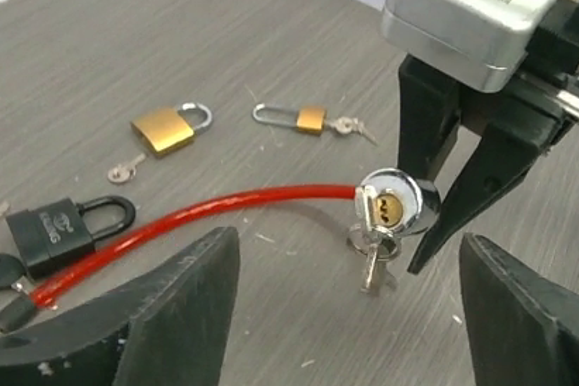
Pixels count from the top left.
Measured along the approach axis, the fingertips are short of the brass padlock located at (x=169, y=130) by twenty-eight centimetres.
Depth-wise, along the approach, the black padlock located at (x=68, y=231) lies in front of the fingers by fifteen centimetres.
I need to move sideways to line up with the brass padlock located at (x=169, y=130), and the move is seventeen centimetres left.
The horizontal offset in the image from the tool tip to the black padlock located at (x=68, y=231) is twenty-two centimetres left.
